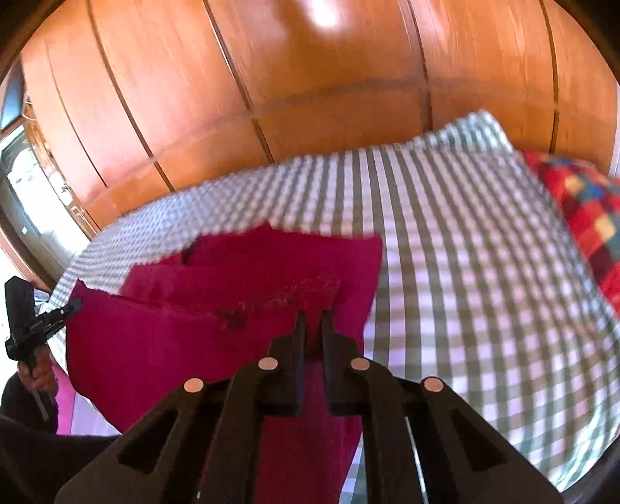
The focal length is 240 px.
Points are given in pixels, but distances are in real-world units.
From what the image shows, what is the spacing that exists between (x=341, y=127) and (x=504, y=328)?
1.591ft

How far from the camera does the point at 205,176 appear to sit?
0.630 meters

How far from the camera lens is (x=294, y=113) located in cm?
46.3

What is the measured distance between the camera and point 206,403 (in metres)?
0.061

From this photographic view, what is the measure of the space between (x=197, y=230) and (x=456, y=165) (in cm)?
49.6

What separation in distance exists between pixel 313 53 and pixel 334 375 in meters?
0.533

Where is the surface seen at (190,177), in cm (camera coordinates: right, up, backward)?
(-36.1, 24.9, -64.2)

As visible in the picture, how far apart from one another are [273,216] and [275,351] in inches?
12.37

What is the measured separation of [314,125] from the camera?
0.477 metres

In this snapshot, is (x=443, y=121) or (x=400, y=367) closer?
(x=400, y=367)

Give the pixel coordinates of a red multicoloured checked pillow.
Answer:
(581, 209)

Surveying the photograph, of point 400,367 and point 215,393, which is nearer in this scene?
point 215,393

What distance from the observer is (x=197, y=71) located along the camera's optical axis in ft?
1.287

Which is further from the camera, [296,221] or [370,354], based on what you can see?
[296,221]

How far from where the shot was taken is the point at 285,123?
1.587ft

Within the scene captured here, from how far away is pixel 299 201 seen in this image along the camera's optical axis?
385 mm

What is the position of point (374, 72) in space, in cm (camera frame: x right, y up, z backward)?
(13.7, 37.6, -36.0)

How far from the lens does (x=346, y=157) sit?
44.6cm
